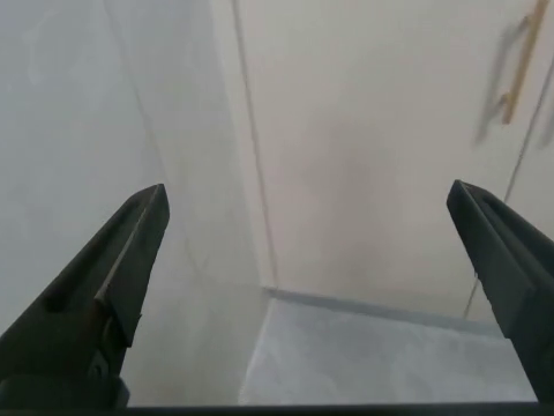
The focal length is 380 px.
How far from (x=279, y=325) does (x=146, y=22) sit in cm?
73.2

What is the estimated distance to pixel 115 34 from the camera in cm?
36.6

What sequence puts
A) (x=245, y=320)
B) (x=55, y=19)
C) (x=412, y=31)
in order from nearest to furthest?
(x=55, y=19)
(x=412, y=31)
(x=245, y=320)

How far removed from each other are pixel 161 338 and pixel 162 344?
1.2 cm

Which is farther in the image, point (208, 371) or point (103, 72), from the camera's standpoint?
point (208, 371)

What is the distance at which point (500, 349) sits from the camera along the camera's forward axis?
821 mm

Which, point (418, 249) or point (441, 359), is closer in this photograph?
point (418, 249)

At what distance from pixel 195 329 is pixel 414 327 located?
549mm

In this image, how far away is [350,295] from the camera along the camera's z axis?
81.0cm

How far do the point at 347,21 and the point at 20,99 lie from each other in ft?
1.249

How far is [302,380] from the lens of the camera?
822 millimetres

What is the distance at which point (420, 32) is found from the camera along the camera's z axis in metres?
0.469

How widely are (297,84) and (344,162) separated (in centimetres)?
14.5

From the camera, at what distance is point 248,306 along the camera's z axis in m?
0.805

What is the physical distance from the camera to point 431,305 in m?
0.762

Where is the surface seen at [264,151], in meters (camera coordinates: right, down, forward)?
(-0.020, -0.094, 0.645)

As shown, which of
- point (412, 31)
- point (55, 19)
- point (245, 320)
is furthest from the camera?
point (245, 320)

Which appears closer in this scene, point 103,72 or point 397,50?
point 103,72

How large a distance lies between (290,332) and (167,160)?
0.598 metres

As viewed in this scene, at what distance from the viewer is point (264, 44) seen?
0.533m

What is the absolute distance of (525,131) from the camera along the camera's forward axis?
506mm

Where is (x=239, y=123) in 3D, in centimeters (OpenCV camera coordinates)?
(-6.1, -13.8, 62.1)

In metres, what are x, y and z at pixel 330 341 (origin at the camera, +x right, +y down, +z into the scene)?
(0.127, 0.313, 0.884)
